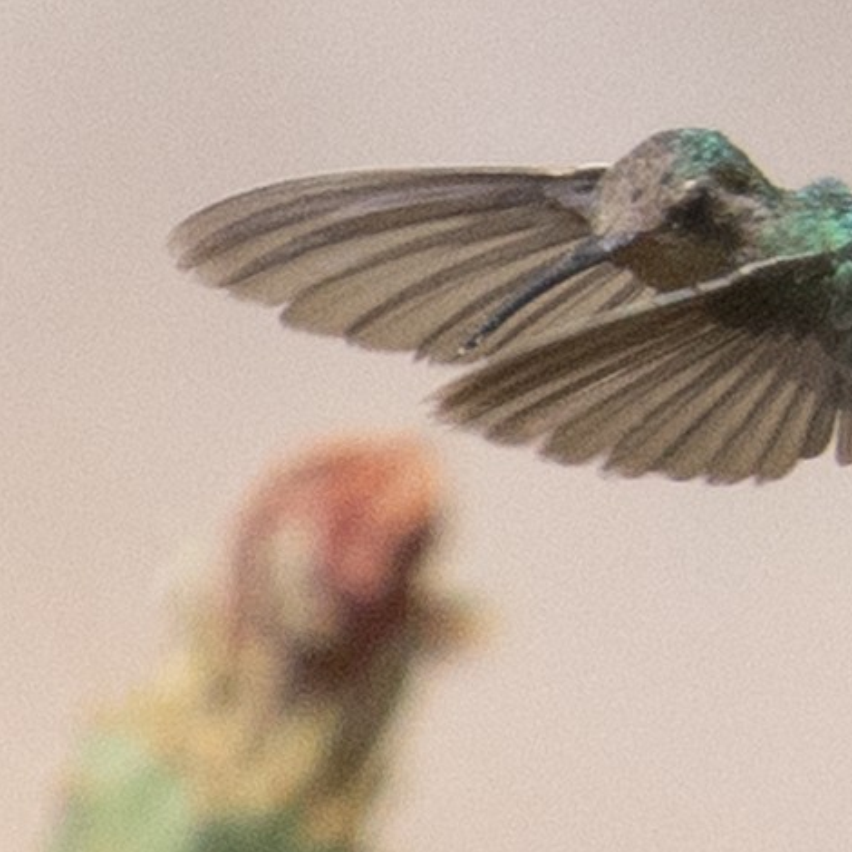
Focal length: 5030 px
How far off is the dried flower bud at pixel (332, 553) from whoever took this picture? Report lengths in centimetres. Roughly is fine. 43cm.
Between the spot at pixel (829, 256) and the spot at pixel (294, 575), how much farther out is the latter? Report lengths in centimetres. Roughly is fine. 14cm.
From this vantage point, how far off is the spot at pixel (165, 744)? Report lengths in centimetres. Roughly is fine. 44cm.
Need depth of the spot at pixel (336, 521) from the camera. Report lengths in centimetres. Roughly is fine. 43cm.
